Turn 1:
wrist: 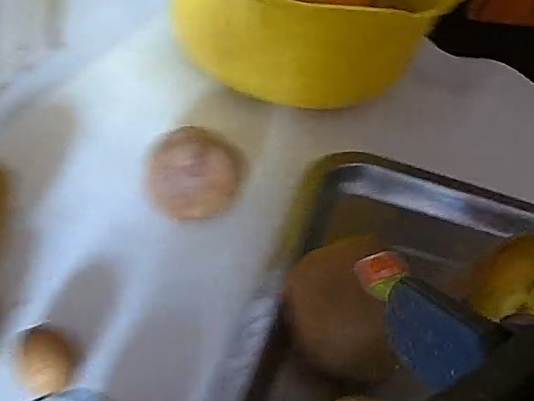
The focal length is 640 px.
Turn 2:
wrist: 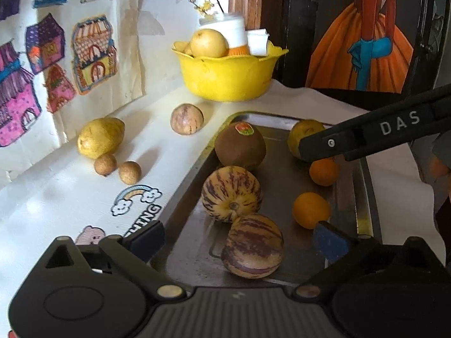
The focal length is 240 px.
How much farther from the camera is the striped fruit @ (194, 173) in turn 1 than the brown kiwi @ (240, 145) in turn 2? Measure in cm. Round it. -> 5
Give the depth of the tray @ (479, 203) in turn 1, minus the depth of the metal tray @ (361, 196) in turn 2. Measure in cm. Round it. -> 10
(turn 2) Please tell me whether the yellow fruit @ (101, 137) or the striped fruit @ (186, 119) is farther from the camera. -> striped fruit
